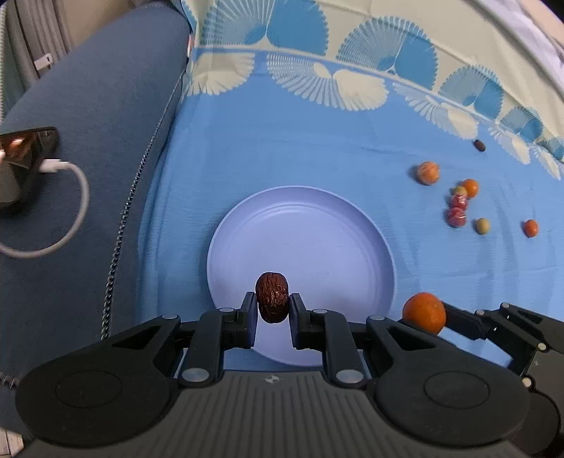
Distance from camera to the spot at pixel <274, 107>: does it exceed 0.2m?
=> Yep.
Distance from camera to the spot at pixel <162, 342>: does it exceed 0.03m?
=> Yep.
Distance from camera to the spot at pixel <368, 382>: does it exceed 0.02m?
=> Yep.
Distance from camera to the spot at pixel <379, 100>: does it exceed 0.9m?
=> Nope.
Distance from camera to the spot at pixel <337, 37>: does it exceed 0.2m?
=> Yep.
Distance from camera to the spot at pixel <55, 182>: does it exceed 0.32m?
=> Nope.
